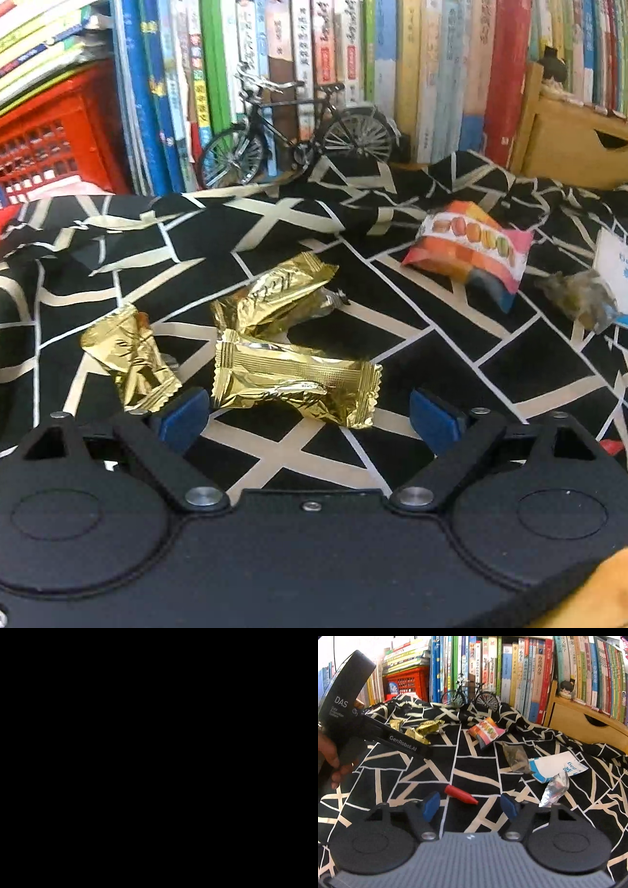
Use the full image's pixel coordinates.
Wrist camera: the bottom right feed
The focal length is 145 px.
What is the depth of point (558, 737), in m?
0.27
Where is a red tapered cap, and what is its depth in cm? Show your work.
Position in the image: (460, 794)
Endpoints: (444, 788), (478, 803)
Span in pixels = sqrt((478 - 444)^2 + (803 - 788)^2) = 37 px
True span ≈ 4.5 cm
Distance = focal length * true span / span in pixels = 145 * 4.5 / 37 = 17.6 cm
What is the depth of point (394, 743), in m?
0.15
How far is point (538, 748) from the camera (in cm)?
25.8
